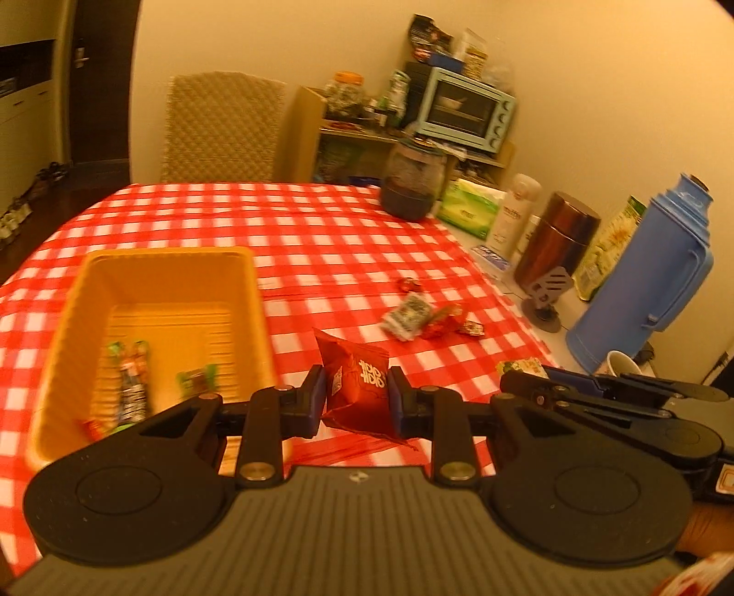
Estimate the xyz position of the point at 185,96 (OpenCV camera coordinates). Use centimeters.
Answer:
(-60.7, -68.1, 95.9)

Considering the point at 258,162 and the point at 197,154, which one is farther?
the point at 258,162

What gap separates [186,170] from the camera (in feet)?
3.666

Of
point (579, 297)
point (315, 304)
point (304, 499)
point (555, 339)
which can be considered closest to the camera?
point (304, 499)

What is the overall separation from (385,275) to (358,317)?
4.54 inches

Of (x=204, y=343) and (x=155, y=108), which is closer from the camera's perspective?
(x=204, y=343)

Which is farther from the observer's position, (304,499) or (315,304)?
(315,304)

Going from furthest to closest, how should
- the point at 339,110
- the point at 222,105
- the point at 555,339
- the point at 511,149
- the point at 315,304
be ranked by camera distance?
the point at 511,149
the point at 339,110
the point at 222,105
the point at 555,339
the point at 315,304

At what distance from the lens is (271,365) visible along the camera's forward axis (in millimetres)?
281

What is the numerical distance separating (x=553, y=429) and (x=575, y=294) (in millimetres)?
745

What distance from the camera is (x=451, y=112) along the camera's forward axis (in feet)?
4.189

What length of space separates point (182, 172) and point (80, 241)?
804 millimetres

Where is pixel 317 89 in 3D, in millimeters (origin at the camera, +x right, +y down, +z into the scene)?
(-167, -848, 1266)

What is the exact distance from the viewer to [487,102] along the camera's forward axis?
1.263 metres

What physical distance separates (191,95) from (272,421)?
127.5 cm

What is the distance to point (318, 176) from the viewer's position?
1307 mm

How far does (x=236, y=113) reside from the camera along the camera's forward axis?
108.1 cm

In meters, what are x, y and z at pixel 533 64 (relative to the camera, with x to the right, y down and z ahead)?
(0.782, -0.998, 1.127)

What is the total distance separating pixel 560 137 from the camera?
1.100m

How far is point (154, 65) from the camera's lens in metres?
0.991

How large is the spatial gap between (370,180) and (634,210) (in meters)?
1.185

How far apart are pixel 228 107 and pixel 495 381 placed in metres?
1.203

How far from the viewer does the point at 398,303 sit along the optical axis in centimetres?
49.4
